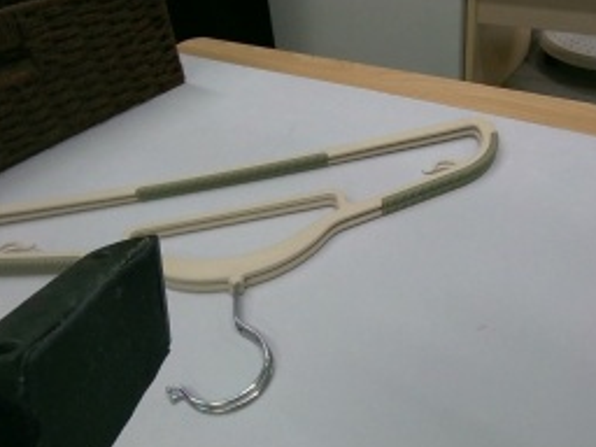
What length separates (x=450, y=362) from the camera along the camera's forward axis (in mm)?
244

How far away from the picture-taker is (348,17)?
5.470 feet

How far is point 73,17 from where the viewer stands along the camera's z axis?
0.471 meters

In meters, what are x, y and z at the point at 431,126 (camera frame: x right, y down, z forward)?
(0.110, -0.079, 0.404)

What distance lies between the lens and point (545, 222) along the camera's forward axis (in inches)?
12.11

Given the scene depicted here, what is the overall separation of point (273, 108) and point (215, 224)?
0.590 ft

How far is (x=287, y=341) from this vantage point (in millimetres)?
273

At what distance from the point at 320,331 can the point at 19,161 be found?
0.350 meters

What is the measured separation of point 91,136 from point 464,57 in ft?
4.200

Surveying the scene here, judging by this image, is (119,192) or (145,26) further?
(145,26)

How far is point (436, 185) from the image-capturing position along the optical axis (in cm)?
34.6

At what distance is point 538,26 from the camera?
1.332 meters

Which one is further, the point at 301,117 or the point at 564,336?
the point at 301,117

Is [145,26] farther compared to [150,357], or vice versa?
[145,26]

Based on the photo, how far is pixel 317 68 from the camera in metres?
0.609

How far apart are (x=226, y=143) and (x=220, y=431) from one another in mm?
275

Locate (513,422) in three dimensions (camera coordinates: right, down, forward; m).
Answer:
(0.095, 0.088, 0.214)

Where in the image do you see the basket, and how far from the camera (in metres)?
[5,71], 0.457 metres
